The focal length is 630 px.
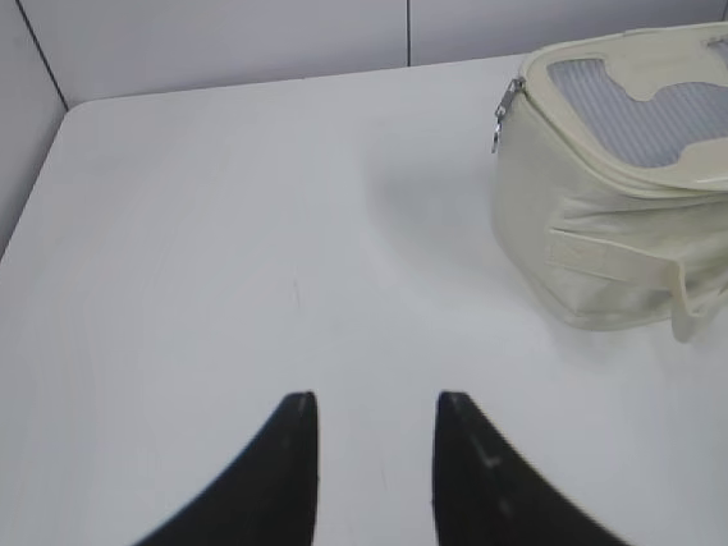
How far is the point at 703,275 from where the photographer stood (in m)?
0.399

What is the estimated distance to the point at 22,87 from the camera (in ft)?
2.030

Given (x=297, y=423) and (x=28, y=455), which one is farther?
(x=28, y=455)

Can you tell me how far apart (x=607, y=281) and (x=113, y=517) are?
336mm

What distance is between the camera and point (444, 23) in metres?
0.702

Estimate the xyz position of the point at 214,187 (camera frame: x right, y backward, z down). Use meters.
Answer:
(-0.137, -0.574, -0.078)

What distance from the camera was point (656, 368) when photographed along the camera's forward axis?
0.415m

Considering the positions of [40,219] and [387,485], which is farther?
[40,219]

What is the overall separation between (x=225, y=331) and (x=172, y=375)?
0.048 meters

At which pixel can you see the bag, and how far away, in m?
[616, 253], 0.387 m

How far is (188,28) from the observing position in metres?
0.663

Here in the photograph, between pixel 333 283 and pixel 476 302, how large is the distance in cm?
10.9

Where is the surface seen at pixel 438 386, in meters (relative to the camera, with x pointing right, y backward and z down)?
(0.049, -0.415, 0.075)

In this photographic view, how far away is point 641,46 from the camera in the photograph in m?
0.415

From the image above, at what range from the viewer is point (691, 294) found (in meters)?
0.413

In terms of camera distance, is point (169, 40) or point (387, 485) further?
point (169, 40)

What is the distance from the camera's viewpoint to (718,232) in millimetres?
372

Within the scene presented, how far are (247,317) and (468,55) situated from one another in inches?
17.50
